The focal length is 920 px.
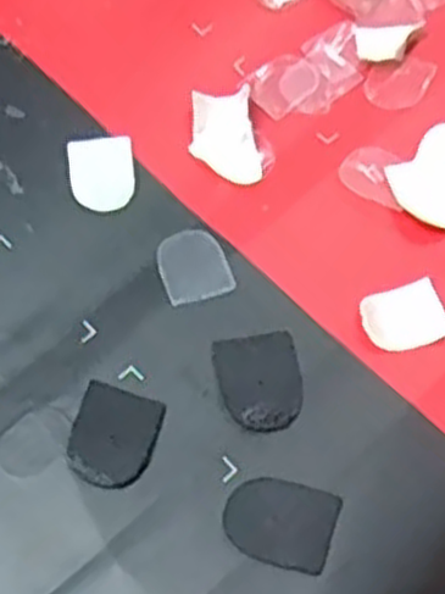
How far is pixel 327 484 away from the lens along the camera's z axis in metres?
0.295

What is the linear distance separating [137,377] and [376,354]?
3.25 inches

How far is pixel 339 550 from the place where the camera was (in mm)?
284

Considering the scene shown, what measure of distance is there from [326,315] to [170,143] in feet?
0.302

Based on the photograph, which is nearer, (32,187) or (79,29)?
(32,187)

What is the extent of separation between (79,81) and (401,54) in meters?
0.127

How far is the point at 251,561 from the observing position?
0.284 m

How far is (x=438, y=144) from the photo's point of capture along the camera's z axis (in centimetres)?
36.3

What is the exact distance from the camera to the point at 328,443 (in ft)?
0.994

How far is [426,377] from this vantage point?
31.7cm

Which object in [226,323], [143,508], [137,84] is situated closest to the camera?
[143,508]

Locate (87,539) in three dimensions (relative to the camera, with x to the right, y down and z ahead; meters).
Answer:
(-0.043, 0.077, 0.286)

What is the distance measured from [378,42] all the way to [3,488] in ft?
0.754

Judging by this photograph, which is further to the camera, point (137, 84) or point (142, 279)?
point (137, 84)

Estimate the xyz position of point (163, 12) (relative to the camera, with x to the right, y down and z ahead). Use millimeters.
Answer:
(-24, -113, 395)

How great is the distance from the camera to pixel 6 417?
12.05 inches

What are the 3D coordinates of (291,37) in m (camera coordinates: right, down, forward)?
(0.028, -0.102, 0.391)

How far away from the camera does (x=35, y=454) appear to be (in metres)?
0.299

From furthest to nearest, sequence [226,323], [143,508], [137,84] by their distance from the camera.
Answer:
[137,84] > [226,323] > [143,508]

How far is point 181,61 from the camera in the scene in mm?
383

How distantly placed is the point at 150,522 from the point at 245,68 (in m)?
0.189

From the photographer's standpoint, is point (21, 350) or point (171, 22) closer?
point (21, 350)

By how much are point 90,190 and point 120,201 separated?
0.011 metres
